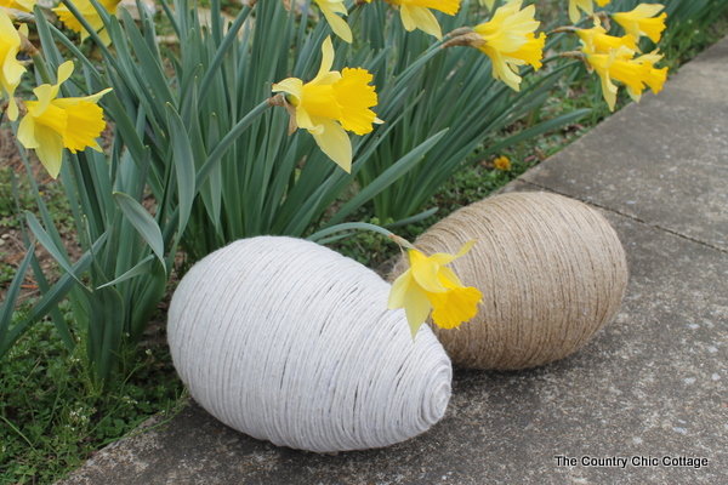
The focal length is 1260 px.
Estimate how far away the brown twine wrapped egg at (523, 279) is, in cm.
97.3
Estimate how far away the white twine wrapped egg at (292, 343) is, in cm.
88.3
